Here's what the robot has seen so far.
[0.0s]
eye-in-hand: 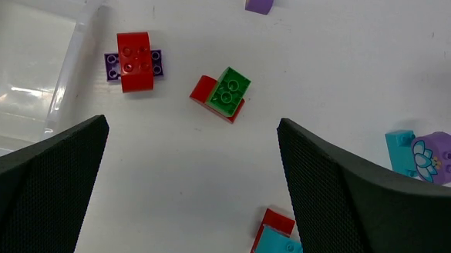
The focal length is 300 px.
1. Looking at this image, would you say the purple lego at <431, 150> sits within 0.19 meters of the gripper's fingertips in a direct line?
No.
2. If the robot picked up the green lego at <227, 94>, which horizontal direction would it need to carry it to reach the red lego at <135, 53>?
Left.
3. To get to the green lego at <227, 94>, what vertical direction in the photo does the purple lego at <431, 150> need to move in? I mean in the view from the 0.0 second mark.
Up.
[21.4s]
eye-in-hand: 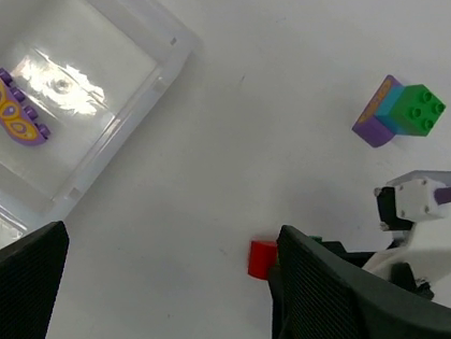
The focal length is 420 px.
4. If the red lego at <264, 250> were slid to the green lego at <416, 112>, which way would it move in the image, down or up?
Up.
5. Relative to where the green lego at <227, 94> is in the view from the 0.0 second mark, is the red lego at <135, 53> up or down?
Up.
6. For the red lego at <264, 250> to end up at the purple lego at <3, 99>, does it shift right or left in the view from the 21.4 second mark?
Left.
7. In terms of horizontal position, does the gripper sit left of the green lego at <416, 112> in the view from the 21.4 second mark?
Yes.
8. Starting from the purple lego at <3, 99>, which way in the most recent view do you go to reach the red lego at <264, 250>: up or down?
Down.
